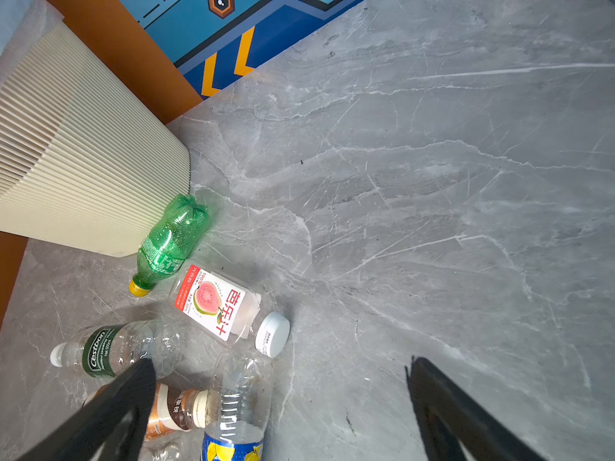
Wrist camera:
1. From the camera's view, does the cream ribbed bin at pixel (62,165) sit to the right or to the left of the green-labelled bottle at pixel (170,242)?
left
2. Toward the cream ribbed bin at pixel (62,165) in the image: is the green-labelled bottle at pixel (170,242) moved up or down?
up
